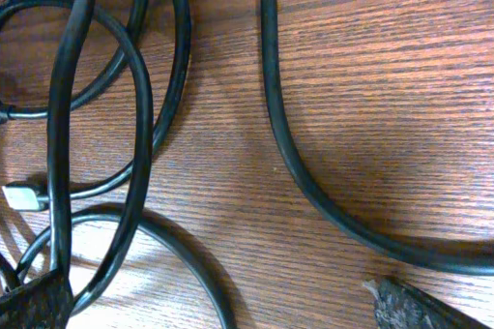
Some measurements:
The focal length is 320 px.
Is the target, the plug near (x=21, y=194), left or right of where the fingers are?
Left

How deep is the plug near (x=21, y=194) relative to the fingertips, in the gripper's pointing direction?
6.7 cm

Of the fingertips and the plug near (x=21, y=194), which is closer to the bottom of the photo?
The fingertips

